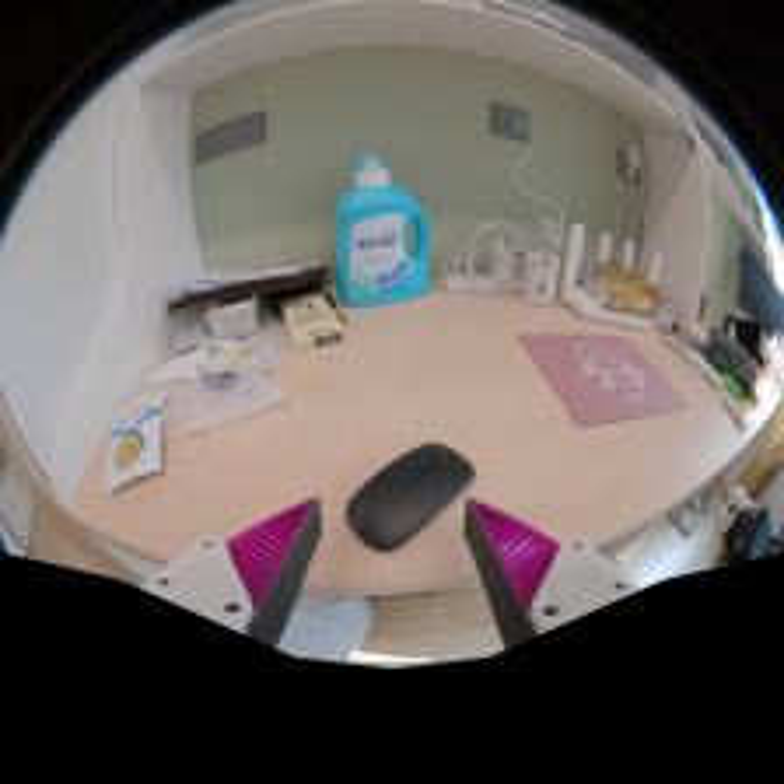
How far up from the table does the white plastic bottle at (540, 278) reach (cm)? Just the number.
15.8
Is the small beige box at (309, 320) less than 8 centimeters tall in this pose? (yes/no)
yes
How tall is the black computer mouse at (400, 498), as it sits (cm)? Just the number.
2.4
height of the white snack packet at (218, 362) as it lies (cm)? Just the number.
4.8
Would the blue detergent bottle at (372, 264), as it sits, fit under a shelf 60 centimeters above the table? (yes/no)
yes
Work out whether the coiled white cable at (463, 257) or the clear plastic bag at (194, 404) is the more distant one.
coiled white cable
